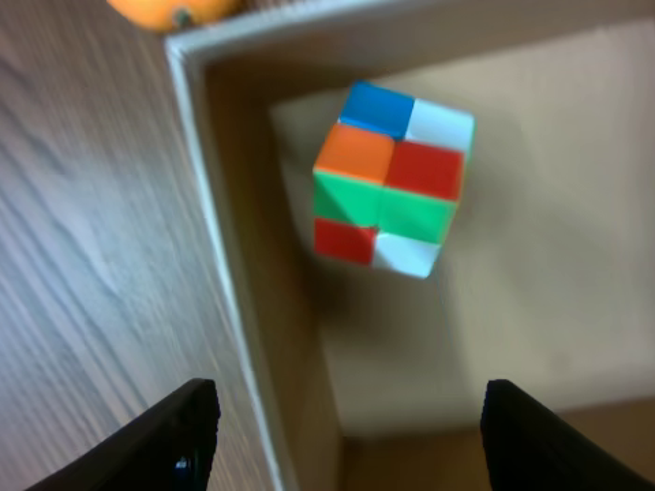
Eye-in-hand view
Please report the distance between the fingertips and the colourful puzzle cube located at [390, 179]. A rough figure will do. 8 centimetres
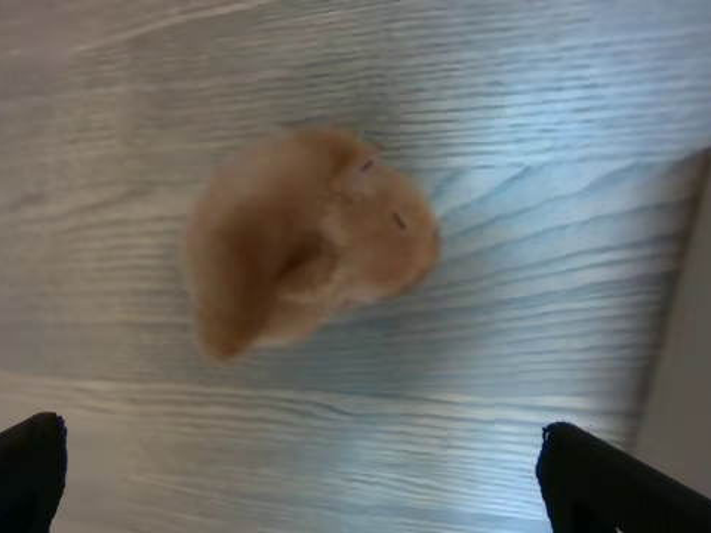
Please report the distance between the fingertips and the brown plush toy located at [305, 243]. A rough figure will do. 11 centimetres
